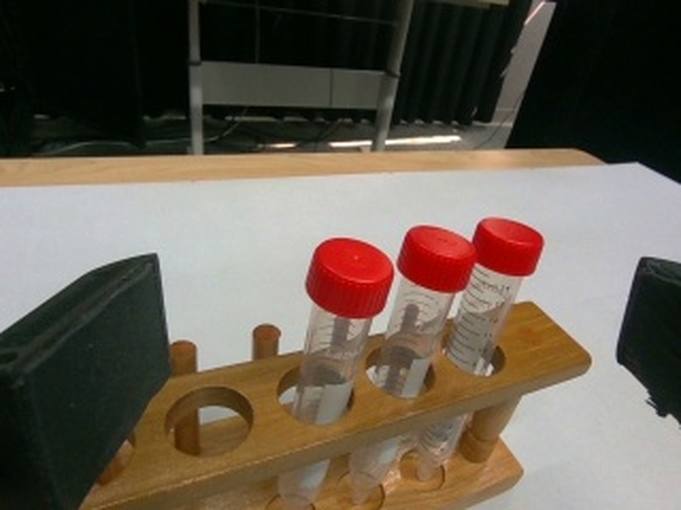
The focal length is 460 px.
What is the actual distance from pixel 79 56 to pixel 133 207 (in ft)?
4.922

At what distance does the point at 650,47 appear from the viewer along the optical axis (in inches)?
44.23

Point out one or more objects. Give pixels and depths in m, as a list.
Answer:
- varnished wooden rack (345, 419): 0.131 m

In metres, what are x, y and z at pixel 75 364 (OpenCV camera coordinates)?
(-0.035, 0.014, 0.061)

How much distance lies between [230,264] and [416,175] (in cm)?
24.8

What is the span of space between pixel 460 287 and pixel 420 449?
0.095 metres

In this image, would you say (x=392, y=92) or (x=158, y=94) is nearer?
(x=392, y=92)

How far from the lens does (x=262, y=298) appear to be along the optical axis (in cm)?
29.6

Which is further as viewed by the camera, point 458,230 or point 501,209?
point 501,209

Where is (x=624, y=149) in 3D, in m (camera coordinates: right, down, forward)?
(0.766, -0.284, 1.225)

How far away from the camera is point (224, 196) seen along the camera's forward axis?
39.4cm

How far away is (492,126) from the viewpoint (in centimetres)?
269.8

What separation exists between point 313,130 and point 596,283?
78.49 inches

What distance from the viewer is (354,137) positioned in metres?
2.240

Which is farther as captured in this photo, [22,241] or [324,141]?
[324,141]

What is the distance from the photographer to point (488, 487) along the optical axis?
0.651 ft

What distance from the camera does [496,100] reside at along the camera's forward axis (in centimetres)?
260.0

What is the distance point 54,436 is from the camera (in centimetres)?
5.8
